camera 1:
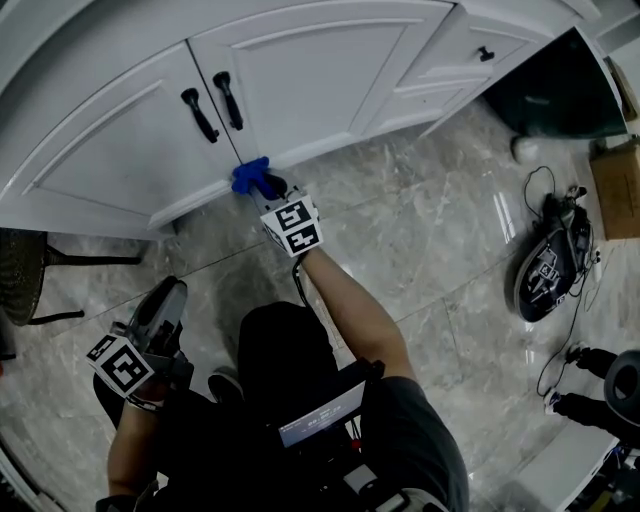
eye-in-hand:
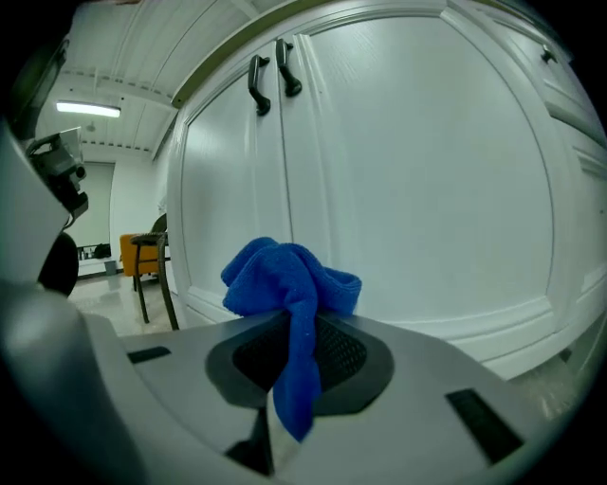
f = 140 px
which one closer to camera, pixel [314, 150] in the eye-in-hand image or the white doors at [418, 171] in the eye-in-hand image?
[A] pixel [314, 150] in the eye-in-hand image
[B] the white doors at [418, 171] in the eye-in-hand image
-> B
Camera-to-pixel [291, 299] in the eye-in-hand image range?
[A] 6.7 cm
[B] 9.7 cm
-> B
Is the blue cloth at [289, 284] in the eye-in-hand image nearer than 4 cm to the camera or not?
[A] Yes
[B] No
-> B
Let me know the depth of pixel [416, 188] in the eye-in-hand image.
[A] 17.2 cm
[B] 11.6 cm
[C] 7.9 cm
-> C
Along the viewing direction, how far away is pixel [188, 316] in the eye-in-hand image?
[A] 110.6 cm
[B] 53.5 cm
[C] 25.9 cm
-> C
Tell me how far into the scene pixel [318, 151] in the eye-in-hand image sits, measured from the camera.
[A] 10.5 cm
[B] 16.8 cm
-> A
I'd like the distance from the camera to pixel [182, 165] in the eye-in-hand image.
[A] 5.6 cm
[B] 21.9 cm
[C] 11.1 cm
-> B
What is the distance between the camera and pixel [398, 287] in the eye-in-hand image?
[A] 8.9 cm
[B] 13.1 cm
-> A
